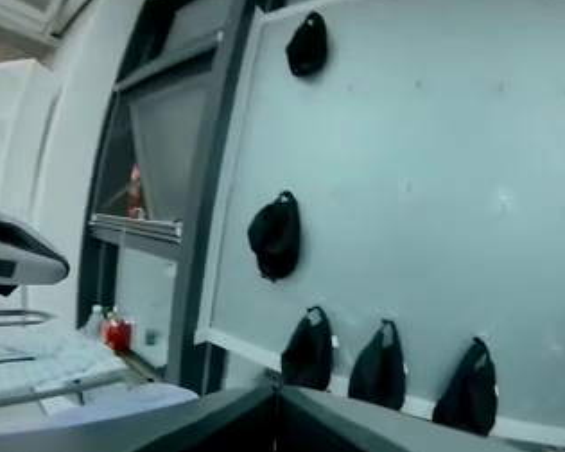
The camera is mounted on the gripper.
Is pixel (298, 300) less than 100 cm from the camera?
yep
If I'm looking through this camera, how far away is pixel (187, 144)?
about 119.7 cm
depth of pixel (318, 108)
about 75.8 cm
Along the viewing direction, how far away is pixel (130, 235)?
about 106.9 cm
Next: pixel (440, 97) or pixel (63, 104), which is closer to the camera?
pixel (440, 97)
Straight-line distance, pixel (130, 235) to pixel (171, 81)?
about 78.5 cm
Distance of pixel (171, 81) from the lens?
about 122.5 cm
